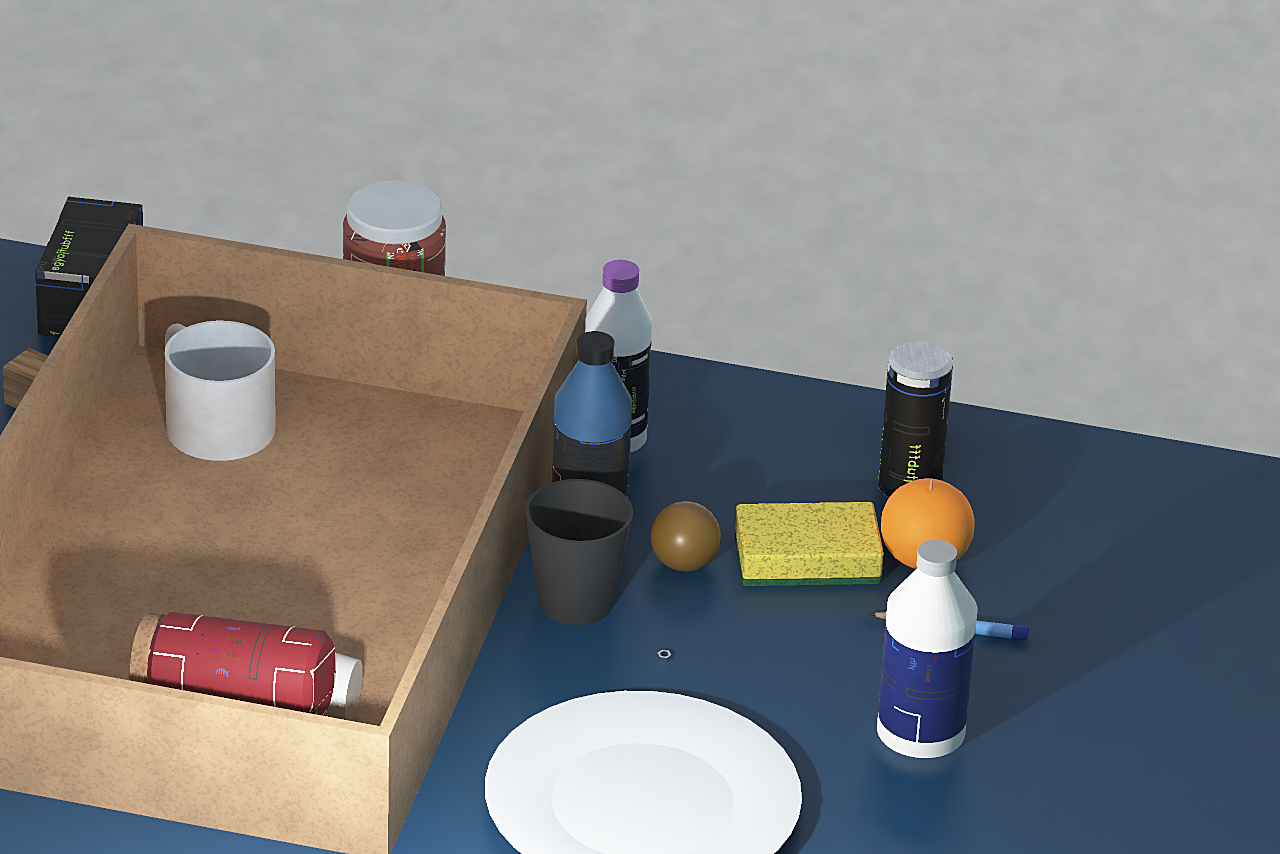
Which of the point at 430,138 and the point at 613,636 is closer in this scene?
the point at 613,636

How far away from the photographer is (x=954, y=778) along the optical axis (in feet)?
12.407

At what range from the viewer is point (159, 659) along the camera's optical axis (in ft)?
12.133

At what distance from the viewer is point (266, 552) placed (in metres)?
3.979

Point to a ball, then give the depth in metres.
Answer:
(685, 536), 3.947 metres

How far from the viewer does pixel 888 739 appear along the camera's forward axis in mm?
3806

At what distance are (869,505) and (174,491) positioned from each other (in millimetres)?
572

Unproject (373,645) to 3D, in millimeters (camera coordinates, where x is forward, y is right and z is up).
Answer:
(3885, -211, -173)

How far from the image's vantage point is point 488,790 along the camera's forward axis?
3725mm

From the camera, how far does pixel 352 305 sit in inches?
162.77

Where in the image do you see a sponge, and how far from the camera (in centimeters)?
(808, 544), 396.9 centimeters

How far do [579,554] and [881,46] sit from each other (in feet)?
6.946

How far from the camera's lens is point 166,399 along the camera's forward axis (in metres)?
4.085

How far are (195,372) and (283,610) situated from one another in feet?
0.977

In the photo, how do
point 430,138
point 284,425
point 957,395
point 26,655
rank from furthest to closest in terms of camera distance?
point 430,138, point 957,395, point 284,425, point 26,655

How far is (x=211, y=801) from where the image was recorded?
3.685 meters

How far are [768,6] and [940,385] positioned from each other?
2.005 meters

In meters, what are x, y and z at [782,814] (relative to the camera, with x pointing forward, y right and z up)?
(3.718, 0.108, -0.294)

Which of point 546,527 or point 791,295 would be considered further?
point 791,295
